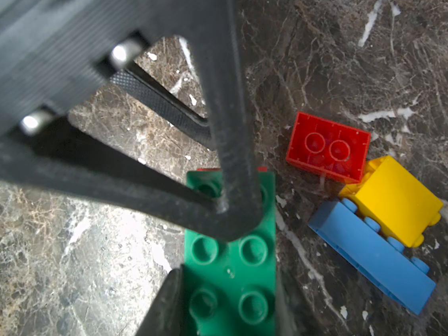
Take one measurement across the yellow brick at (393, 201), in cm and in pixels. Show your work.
Real size: about 3.3 cm
Edges: (377, 221), (415, 178)
Size in pixels = sqrt((415 - 377)^2 + (221 - 178)^2) = 57 px
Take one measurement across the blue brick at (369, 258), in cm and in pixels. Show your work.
Real size: about 2.2 cm
Edges: (360, 271), (384, 239)
Size in pixels = sqrt((384 - 360)^2 + (271 - 239)^2) = 40 px
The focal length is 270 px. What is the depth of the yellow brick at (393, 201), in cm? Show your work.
Depth = focal length * real size / size in pixels = 270 * 3.3 / 57 = 15.6 cm
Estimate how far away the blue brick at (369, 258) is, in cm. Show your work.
Depth = focal length * real size / size in pixels = 270 * 2.2 / 40 = 14.8 cm
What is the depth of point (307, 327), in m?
0.07
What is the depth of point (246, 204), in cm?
7.8
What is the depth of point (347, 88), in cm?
20.3
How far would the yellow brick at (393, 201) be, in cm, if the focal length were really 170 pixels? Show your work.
Depth = focal length * real size / size in pixels = 170 * 3.3 / 57 = 9.8 cm
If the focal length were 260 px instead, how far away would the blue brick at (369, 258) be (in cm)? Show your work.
Depth = focal length * real size / size in pixels = 260 * 2.2 / 40 = 14.3 cm
